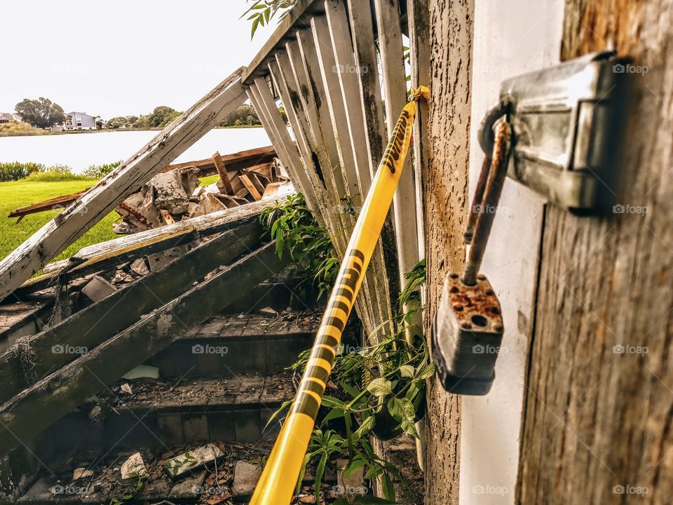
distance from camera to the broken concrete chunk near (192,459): 5 feet.
